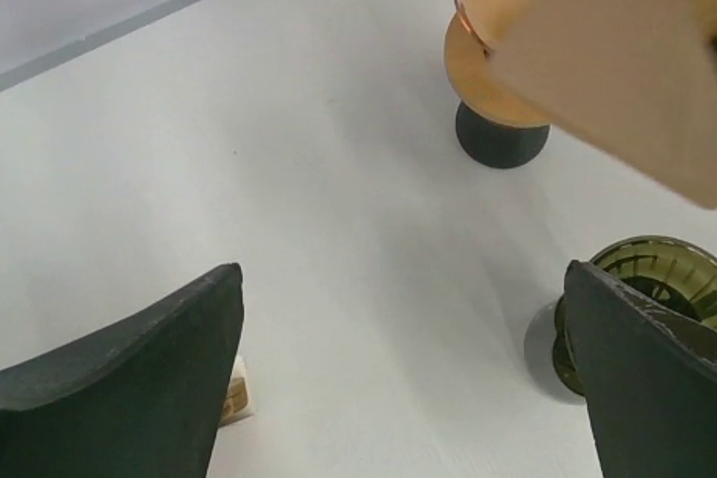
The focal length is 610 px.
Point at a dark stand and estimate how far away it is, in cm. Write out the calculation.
Position in the image: (502, 147)
Edge pixels: (457, 129), (540, 152)
Span in pixels = √((540 - 457)² + (152 - 129)²) = 86 px
Actual span ≈ 8.2 cm
Depth = focal length × actual span / span in pixels = 610 × 8.2 / 86 = 58.2 cm
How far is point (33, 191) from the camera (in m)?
0.583
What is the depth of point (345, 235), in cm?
56.2
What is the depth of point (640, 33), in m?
0.173
